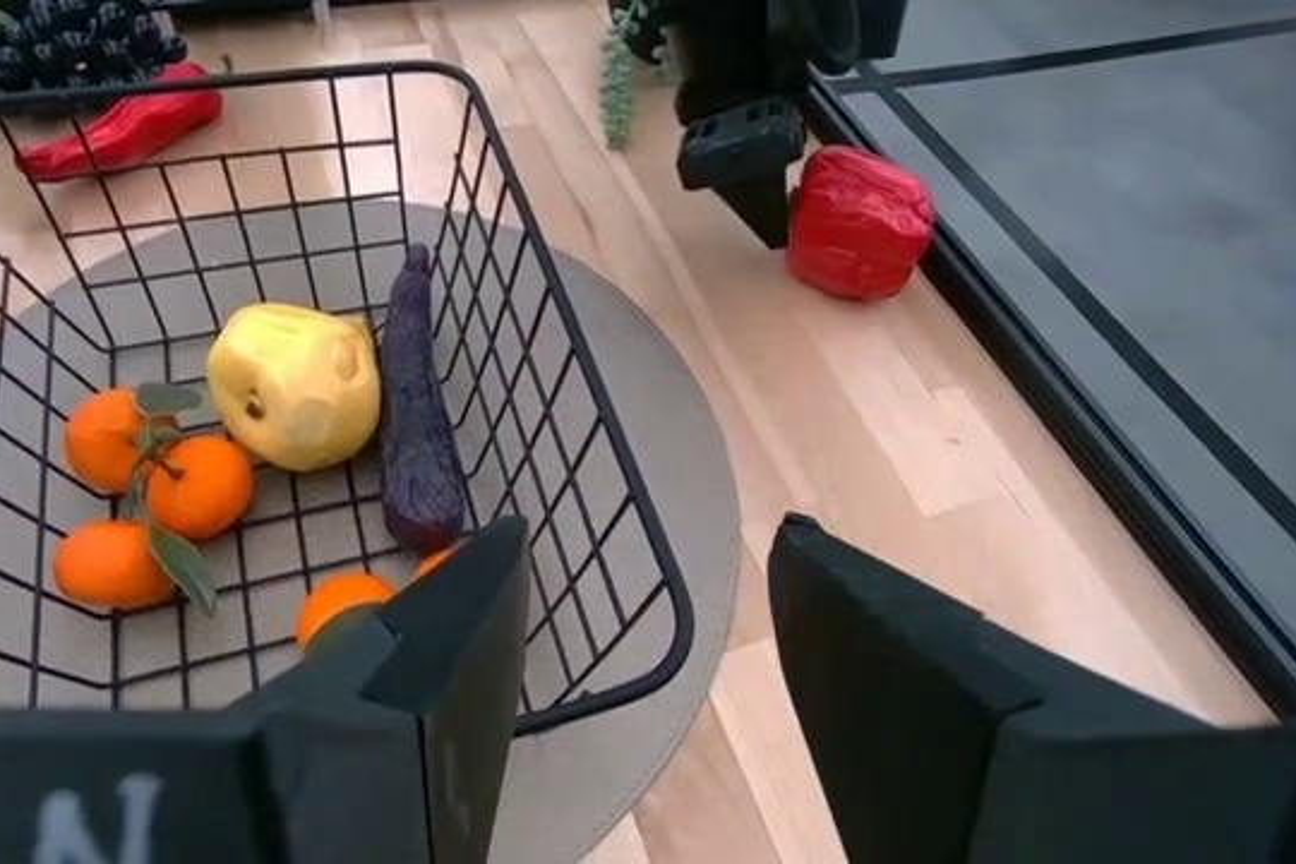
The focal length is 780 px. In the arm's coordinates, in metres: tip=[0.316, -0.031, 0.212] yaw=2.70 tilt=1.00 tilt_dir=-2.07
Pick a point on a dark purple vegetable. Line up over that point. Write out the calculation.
Dark purple vegetable: at (416, 411)
Where the gripper would land: (558, 836)
Error right in the image ≈ -0.068 m
Error up in the image ≈ 0.157 m
Image right, in the arm's axes = (cos(yaw), sin(yaw)) = (cos(2.70), sin(2.70)) = (-0.904, 0.427)
Image up, in the arm's axes = (-sin(yaw), cos(yaw)) = (-0.427, -0.904)
Move = error right · image right + error up · image up = -0.068 · (-0.904, 0.427) + 0.157 · (-0.427, -0.904) = (-0.006, -0.171) m
Target = tip + move = (0.316, -0.031) + (-0.006, -0.171) = (0.310, -0.202) m
Length of the move = √((-0.006)² + (-0.171)²) = 0.171 m
Lined up before moving (within 0.02 m)? 0.171 ≥ 0.02, so no
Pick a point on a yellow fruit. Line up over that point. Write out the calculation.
Yellow fruit: at (294, 382)
Where the gripper would land: (558, 836)
Error right in the image ≈ -0.115 m
Error up in the image ≈ 0.151 m
Image right, in the arm's axes = (cos(yaw), sin(yaw)) = (cos(2.70), sin(2.70)) = (-0.904, 0.427)
Image up, in the arm's axes = (-sin(yaw), cos(yaw)) = (-0.427, -0.904)
Move = error right · image right + error up · image up = -0.115 · (-0.904, 0.427) + 0.151 · (-0.427, -0.904) = (0.039, -0.186) m
Target = tip + move = (0.316, -0.031) + (0.039, -0.186) = (0.355, -0.217) m
Length of the move = √(0.039² + (-0.186)²) = 0.190 m
Lined up before moving (within 0.02 m)? 0.190 ≥ 0.02, so no
